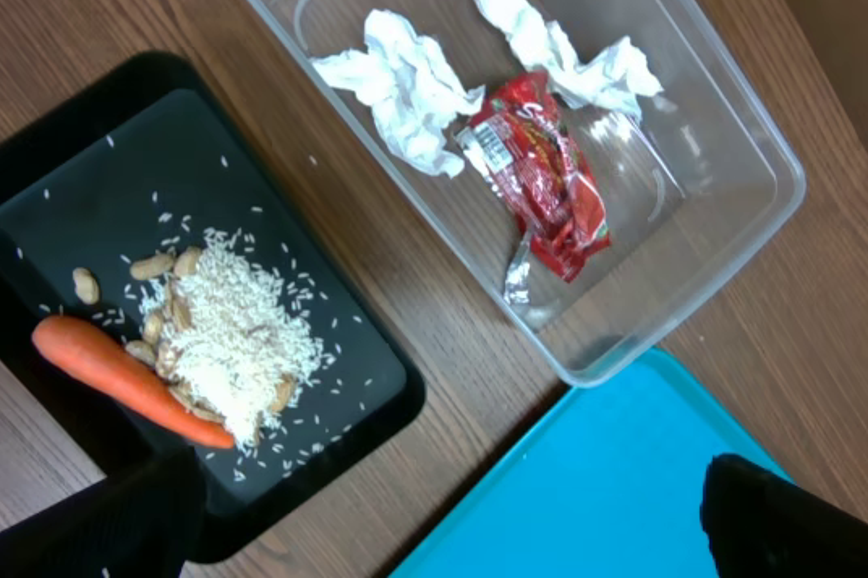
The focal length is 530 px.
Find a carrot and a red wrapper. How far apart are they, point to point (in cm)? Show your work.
Carrot: at (76, 345), depth: about 30.9 cm
Red wrapper: at (515, 141), depth: about 34.6 cm
Gap across the image: about 29.4 cm
Depth gap = 34.6 - 30.9 = 3.7 cm
Total distance = sqrt(gap across the image^2 + depth gap^2) = sqrt(29.4^2 + 3.7^2) = 29.6 cm
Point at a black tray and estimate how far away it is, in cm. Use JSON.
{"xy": [135, 156], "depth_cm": 33.0}
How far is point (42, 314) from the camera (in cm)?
32.9
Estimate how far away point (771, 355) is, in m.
0.419
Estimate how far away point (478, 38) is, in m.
0.360
